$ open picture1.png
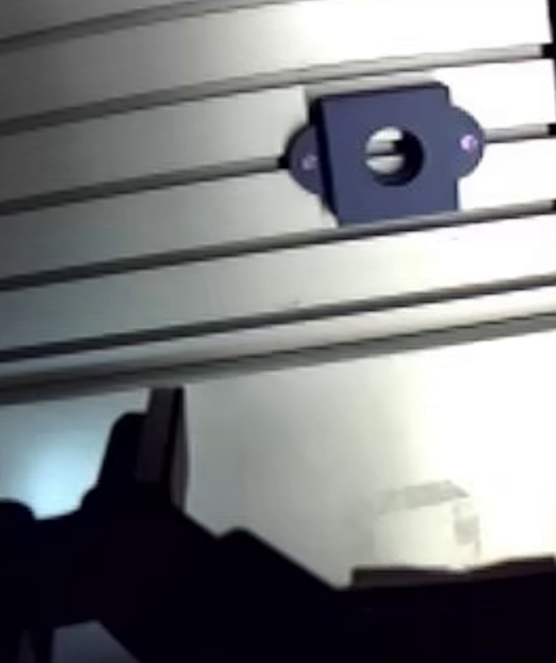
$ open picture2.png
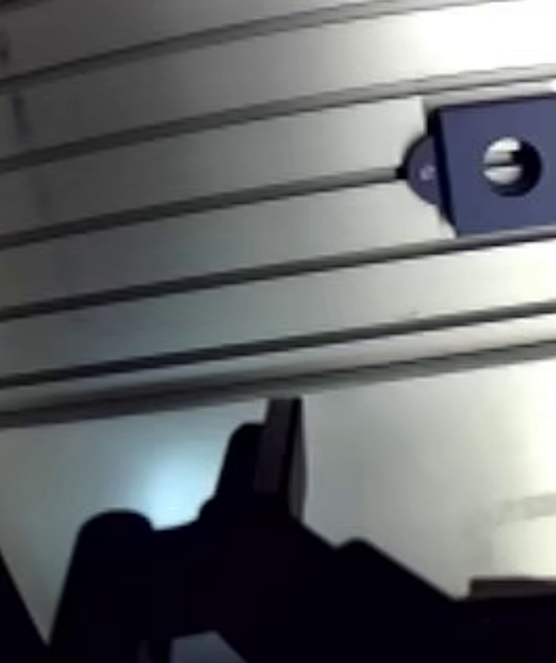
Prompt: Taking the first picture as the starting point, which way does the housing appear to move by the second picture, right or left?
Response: right

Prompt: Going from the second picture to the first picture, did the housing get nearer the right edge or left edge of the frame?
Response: left edge

